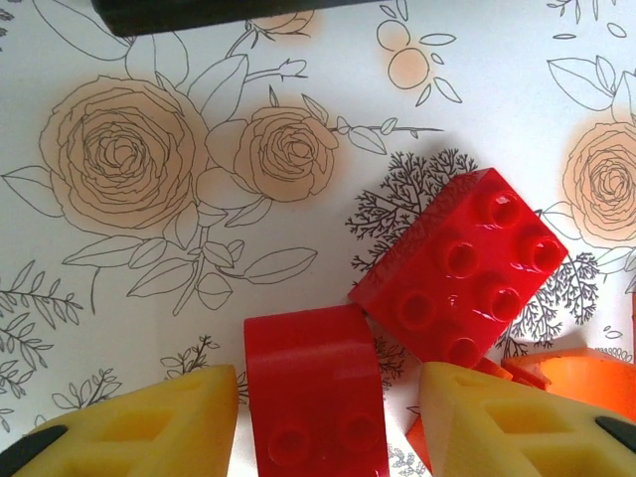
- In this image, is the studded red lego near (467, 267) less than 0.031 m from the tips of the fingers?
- no
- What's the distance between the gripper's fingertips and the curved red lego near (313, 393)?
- 0.6 cm
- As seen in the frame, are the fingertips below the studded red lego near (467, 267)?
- yes
